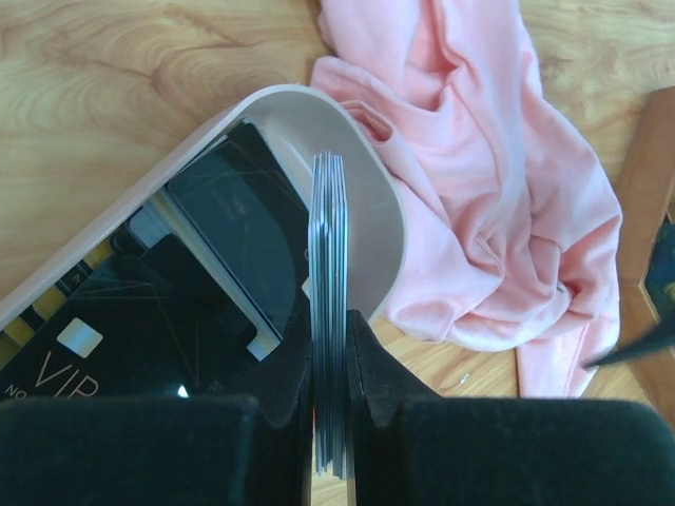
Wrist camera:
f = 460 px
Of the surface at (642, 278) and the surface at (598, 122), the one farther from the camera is the surface at (598, 122).
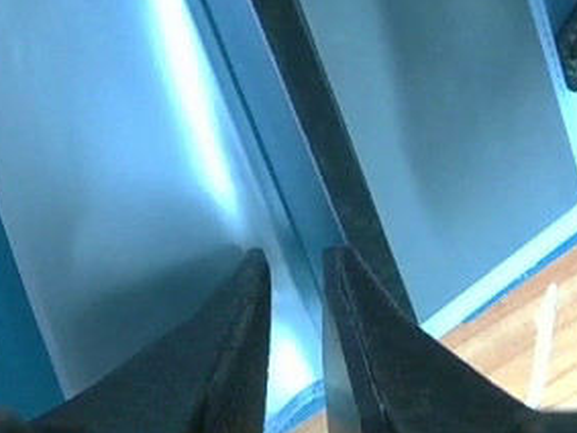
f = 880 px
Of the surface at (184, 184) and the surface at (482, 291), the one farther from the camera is the surface at (482, 291).
